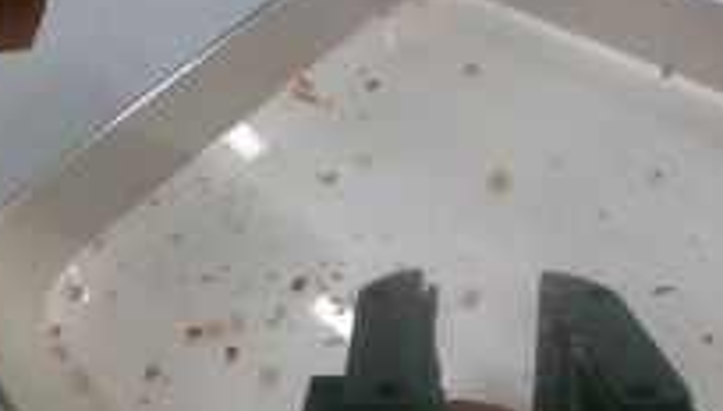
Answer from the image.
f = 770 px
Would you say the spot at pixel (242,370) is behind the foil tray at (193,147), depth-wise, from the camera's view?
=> No
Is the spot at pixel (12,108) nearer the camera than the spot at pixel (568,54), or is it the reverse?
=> The spot at pixel (568,54)
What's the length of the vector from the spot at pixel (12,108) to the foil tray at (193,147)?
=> Approximately 0.076 m
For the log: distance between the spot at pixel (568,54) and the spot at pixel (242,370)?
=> Approximately 0.100 m
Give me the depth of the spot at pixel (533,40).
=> Approximately 0.183 m
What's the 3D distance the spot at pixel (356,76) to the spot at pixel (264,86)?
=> Approximately 0.023 m
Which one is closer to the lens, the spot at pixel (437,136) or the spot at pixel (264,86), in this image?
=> The spot at pixel (437,136)
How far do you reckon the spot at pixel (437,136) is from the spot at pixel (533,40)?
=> Approximately 0.035 m
